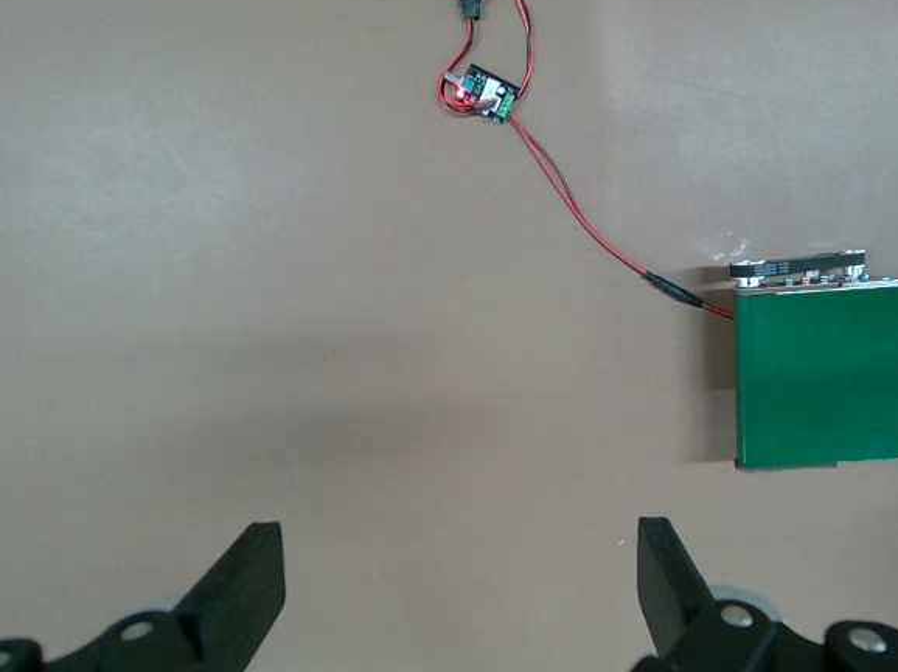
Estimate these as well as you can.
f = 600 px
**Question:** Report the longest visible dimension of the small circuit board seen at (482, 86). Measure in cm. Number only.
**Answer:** 5.0

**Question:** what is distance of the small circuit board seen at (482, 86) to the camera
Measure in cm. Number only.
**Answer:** 52.8

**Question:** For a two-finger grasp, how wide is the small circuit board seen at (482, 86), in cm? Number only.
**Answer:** 3.3

